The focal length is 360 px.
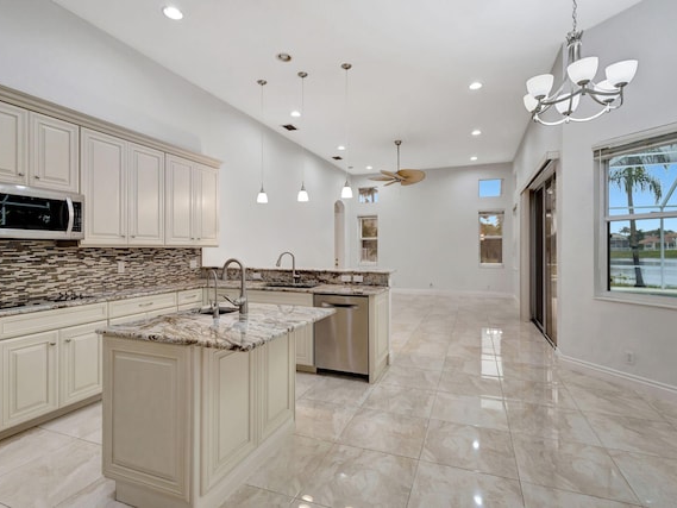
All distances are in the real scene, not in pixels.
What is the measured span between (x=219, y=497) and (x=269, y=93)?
4628mm

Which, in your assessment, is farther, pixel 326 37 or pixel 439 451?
pixel 326 37

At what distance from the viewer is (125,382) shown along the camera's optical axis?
1.83 meters

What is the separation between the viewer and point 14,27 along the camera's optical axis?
293 cm

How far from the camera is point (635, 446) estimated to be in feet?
7.64

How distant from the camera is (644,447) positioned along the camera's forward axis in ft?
7.59

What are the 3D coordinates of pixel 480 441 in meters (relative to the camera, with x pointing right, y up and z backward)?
(0.95, -1.26, -2.42)

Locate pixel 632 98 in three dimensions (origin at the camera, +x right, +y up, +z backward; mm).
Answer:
(2640, 1401, -3230)

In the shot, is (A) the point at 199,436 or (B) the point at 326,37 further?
(B) the point at 326,37

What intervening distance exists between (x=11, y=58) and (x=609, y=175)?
5338 millimetres

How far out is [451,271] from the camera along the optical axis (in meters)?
9.53

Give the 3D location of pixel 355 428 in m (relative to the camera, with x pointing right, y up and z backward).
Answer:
(0.12, -1.26, -2.62)

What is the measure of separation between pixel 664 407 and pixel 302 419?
2.91 metres

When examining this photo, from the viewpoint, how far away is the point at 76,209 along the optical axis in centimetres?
301

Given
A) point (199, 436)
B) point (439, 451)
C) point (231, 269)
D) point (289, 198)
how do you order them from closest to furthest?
point (199, 436)
point (439, 451)
point (231, 269)
point (289, 198)

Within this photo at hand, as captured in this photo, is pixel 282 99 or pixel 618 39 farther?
pixel 282 99

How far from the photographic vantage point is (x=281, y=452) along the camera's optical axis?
7.57 ft

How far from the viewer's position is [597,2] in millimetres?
3159

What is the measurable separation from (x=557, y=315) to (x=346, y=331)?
2606 millimetres

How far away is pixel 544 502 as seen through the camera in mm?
1840

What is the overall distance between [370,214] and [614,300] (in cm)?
733

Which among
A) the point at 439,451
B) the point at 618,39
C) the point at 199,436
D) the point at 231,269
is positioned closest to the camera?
the point at 199,436

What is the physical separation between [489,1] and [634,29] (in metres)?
1.36
